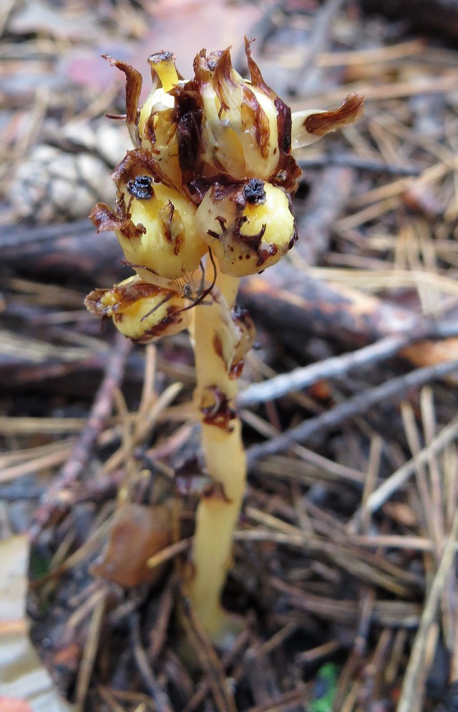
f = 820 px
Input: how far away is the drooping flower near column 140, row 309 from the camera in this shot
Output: Estimated at 15 cm.
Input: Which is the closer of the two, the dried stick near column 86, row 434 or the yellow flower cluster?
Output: Closer: the yellow flower cluster
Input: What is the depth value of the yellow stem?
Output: It's 18 cm away.
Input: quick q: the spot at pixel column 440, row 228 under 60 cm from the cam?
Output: yes
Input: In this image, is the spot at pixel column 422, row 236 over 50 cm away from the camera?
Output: no
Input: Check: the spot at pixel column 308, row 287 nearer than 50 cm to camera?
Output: yes
